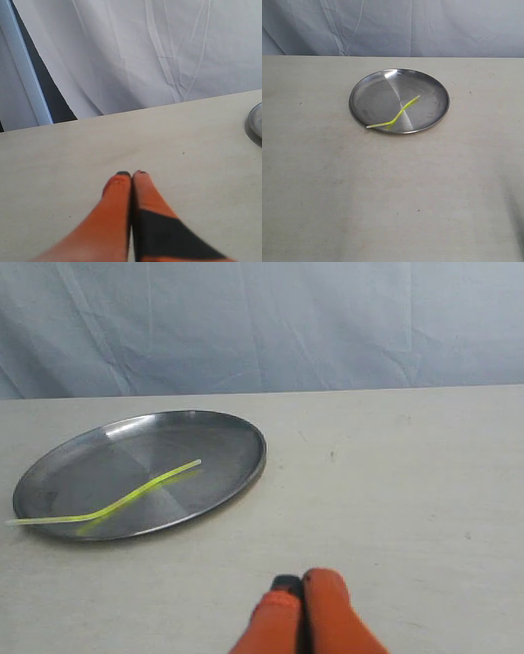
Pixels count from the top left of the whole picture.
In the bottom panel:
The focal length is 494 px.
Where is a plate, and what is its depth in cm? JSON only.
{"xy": [194, 439], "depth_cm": 60.8}
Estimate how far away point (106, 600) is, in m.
0.393
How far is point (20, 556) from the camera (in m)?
0.451
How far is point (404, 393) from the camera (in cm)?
68.1
